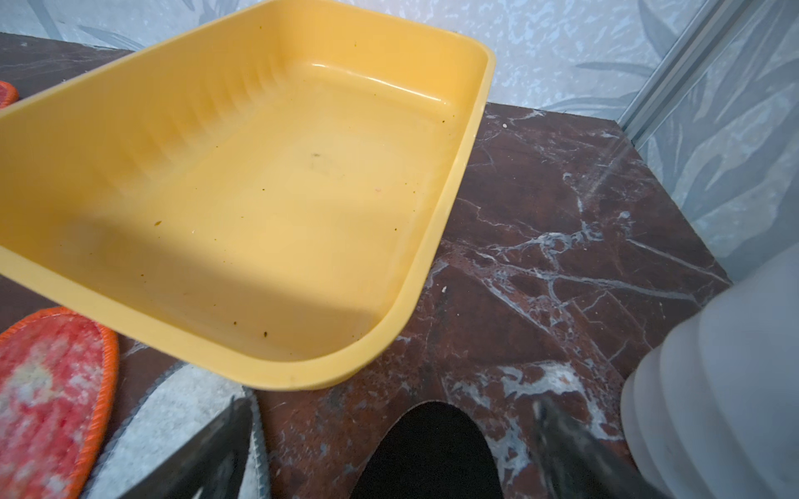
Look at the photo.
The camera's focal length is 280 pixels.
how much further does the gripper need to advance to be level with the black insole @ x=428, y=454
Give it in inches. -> Around 0.8 inches forward.
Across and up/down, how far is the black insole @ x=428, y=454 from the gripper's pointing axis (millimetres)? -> You'd move 18 millimetres to the right and 60 millimetres down.
